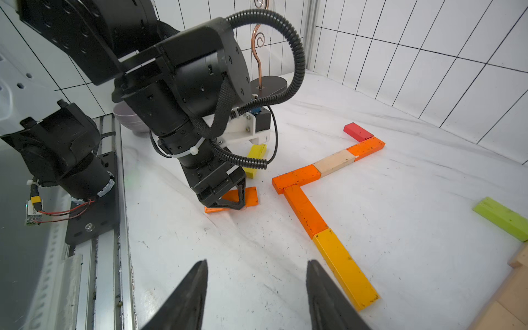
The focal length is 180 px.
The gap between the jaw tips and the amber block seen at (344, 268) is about 19.5 centimeters.
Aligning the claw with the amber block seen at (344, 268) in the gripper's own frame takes 11.2 centimeters to the right and 12.9 centimeters down.
